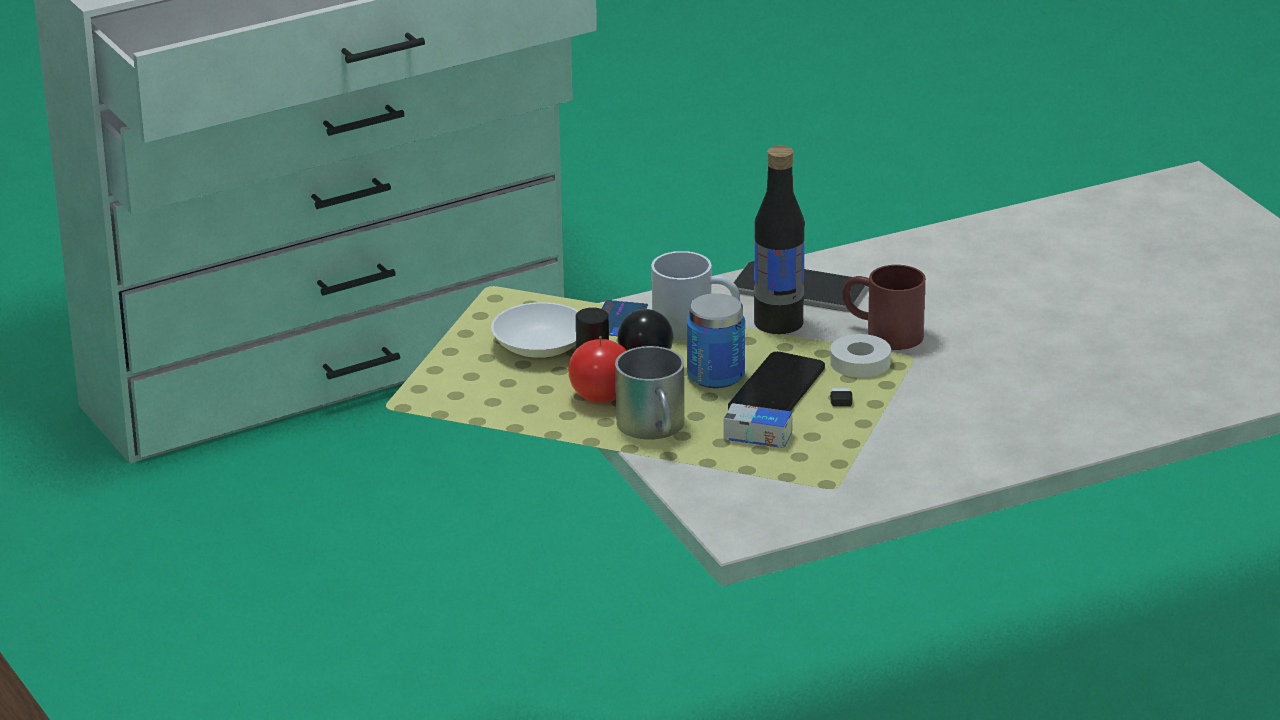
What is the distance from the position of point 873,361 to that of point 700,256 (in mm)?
259

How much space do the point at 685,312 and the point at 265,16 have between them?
108.0 cm

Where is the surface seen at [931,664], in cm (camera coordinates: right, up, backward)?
(39.0, -40.7, -449.5)

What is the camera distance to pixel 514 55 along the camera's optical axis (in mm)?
4921

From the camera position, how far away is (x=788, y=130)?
5.922 m

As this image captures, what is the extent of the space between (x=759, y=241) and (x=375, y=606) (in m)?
0.936

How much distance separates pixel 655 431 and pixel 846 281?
35.4 cm

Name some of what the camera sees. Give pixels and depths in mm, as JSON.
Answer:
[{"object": "ball", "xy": [645, 330], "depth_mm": 3955}, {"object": "jar", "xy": [716, 341], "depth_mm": 3908}]

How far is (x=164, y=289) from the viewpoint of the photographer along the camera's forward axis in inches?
191.19

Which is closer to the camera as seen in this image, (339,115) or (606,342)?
(606,342)

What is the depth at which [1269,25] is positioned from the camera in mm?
6287

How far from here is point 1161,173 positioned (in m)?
4.421

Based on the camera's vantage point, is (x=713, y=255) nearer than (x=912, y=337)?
No

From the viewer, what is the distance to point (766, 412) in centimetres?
384.0

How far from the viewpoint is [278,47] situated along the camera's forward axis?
15.148ft

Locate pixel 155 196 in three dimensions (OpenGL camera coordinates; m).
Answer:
(-0.679, 0.229, -4.711)

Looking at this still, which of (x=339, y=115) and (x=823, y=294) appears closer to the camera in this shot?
(x=823, y=294)

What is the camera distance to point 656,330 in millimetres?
3957
